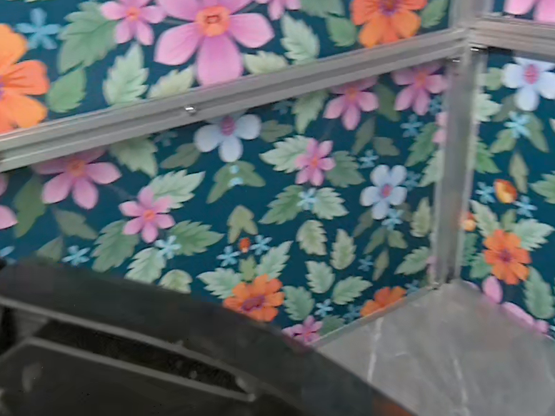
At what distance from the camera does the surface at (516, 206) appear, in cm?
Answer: 74.6 cm
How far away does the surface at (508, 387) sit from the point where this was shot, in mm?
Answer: 627 mm
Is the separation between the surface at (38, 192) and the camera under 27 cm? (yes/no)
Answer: no
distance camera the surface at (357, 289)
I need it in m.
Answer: 0.838 m
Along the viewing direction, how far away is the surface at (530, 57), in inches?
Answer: 26.7 in
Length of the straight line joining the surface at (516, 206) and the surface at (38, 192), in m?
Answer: 0.663 m
